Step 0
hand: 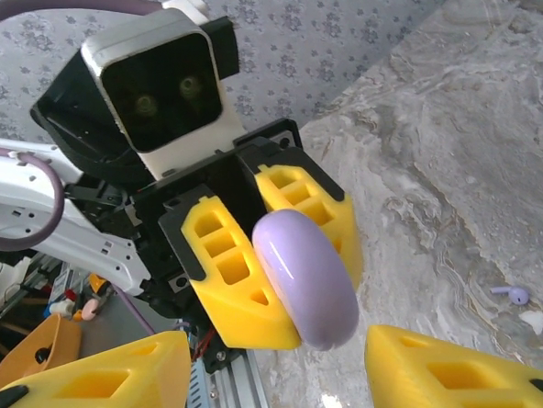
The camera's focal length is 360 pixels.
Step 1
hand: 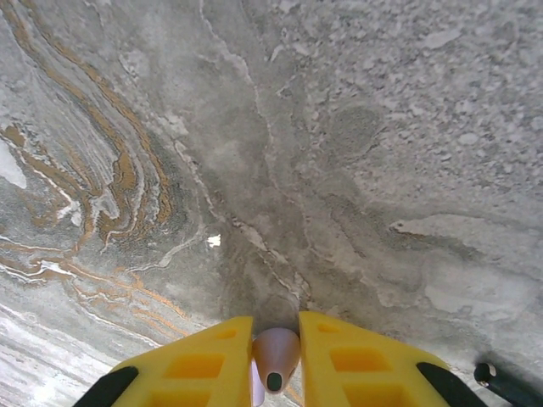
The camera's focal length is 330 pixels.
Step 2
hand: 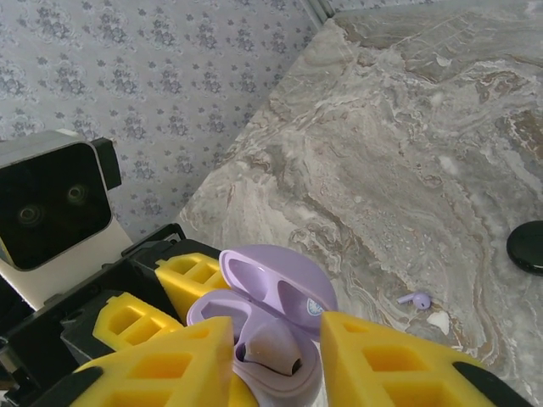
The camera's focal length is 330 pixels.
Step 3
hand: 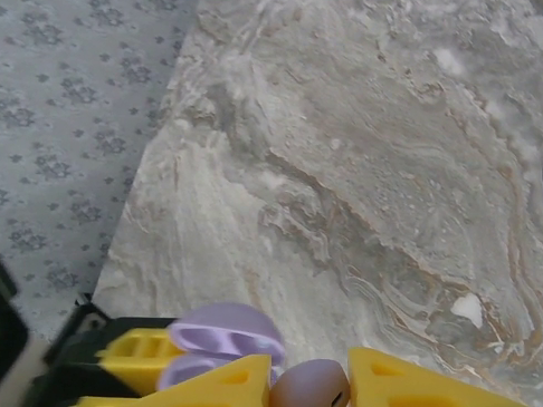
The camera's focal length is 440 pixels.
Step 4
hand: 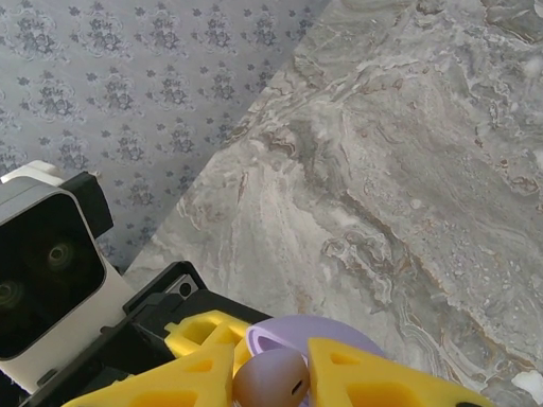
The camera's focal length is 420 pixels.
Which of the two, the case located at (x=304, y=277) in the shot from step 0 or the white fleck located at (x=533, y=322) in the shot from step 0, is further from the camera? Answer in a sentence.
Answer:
Out of the case located at (x=304, y=277) in the shot from step 0 and the white fleck located at (x=533, y=322) in the shot from step 0, the one further from the camera is the white fleck.
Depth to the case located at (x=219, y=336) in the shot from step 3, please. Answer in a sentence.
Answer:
The case located at (x=219, y=336) in the shot from step 3 appears at a camera distance of 16.7 cm.
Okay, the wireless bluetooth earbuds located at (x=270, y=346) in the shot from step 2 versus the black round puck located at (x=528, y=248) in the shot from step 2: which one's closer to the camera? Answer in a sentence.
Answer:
For the wireless bluetooth earbuds located at (x=270, y=346) in the shot from step 2 versus the black round puck located at (x=528, y=248) in the shot from step 2, closer to the camera is the wireless bluetooth earbuds.
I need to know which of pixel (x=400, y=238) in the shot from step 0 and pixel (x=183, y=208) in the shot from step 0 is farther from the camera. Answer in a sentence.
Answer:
Comparing pixel (x=183, y=208) in the shot from step 0 and pixel (x=400, y=238) in the shot from step 0, the more distant object is pixel (x=400, y=238) in the shot from step 0.
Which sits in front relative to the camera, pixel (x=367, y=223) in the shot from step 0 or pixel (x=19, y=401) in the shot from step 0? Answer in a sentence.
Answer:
Comparing pixel (x=367, y=223) in the shot from step 0 and pixel (x=19, y=401) in the shot from step 0, the smaller distance from the camera belongs to pixel (x=19, y=401) in the shot from step 0.
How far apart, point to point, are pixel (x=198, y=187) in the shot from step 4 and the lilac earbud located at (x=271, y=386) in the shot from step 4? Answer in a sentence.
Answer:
Between pixel (x=198, y=187) in the shot from step 4 and the lilac earbud located at (x=271, y=386) in the shot from step 4, the distance is 59.9 cm.
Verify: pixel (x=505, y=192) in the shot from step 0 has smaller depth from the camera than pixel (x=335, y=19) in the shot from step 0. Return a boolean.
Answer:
True
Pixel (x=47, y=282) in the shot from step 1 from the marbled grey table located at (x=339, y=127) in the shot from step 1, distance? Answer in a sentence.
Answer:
The segment joining pixel (x=47, y=282) in the shot from step 1 and the marbled grey table located at (x=339, y=127) in the shot from step 1 has a length of 10.2 cm.
